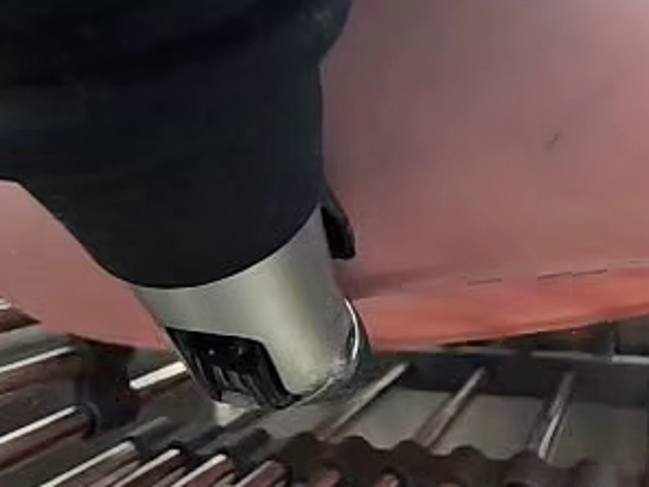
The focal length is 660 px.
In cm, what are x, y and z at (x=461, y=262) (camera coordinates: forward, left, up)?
(10.0, -2.1, -0.3)

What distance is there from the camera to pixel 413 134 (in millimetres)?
92

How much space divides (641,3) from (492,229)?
3.8cm

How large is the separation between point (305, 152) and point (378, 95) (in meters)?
0.023

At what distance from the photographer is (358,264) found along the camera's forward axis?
9.9cm

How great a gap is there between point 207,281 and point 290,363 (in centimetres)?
1.8

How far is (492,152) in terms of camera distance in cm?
9.2

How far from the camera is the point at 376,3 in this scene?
88mm

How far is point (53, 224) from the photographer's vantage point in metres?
0.113

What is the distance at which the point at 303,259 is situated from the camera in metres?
0.085

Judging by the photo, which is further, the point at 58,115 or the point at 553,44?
the point at 553,44

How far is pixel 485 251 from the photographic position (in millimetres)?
100

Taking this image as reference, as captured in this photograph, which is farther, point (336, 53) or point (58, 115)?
point (336, 53)

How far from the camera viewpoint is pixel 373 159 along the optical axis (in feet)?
0.307

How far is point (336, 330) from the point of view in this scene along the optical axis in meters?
0.095

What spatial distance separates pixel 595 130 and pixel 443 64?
0.080 ft

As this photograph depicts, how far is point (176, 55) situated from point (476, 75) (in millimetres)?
49

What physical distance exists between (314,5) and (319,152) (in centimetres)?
2.2

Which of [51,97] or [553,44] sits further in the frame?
[553,44]

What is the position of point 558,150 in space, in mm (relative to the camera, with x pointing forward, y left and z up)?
(93, -34, 13)

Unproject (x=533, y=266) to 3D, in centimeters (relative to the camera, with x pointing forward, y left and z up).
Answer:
(10.3, -3.3, -0.4)
